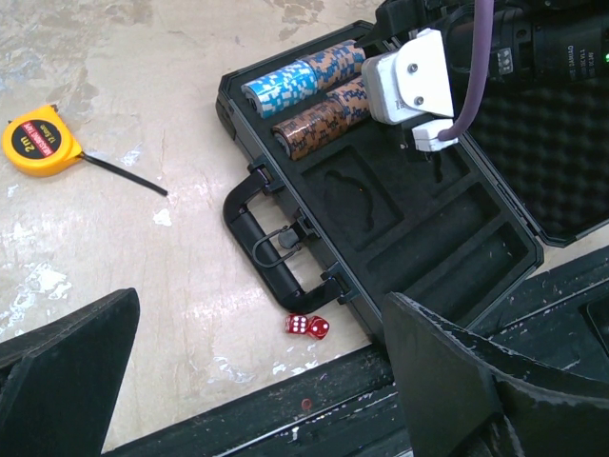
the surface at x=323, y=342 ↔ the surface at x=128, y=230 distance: 21 cm.
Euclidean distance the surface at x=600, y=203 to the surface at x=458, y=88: 25 cm.
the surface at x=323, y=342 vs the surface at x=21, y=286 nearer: The surface at x=21, y=286.
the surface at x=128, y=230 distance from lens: 37 cm.
